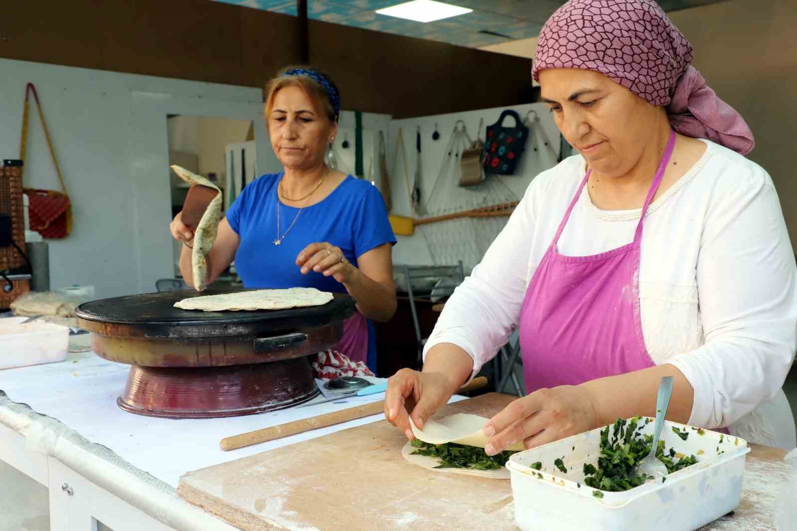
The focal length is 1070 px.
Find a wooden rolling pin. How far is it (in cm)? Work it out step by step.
Location: (320, 422)
Endpoints: (219, 443), (484, 381)
Span in pixels = sqrt((484 - 219)**2 + (443 - 381)**2) = 272 px
Actual span ~ 46.6 cm
Distance from the camera = focal length * actual span / span in pixels = 1070 * 46.6 / 272 = 183.3 cm
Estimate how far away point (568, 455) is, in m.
1.499
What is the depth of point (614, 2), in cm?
175.5
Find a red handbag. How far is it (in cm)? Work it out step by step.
Location: (45, 199)
Endpoints: (27, 84), (56, 237)
Span in pixels = sqrt((56 - 27)**2 + (237 - 84)**2) = 156 px
Actual span ~ 59.7 cm
Distance from the camera = focal length * actual span / span in pixels = 1070 * 59.7 / 156 = 409.5 cm
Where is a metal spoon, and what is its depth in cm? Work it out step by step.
Location: (661, 412)
Endpoints: (650, 475), (667, 376)
Span in pixels = sqrt((667 - 650)**2 + (475 - 376)**2) = 100 px
Actual span ~ 14.4 cm
Distance from the camera = focal length * actual span / span in pixels = 1070 * 14.4 / 100 = 154.1 cm
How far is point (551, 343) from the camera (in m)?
1.897
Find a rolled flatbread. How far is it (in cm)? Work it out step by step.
Location: (257, 301)
Endpoints: (175, 305), (332, 296)
Span in pixels = sqrt((332 - 175)**2 + (305 - 296)**2) = 157 px
Actual span ~ 30.0 cm
Distance from the camera = focal length * actual span / span in pixels = 1070 * 30.0 / 157 = 204.5 cm
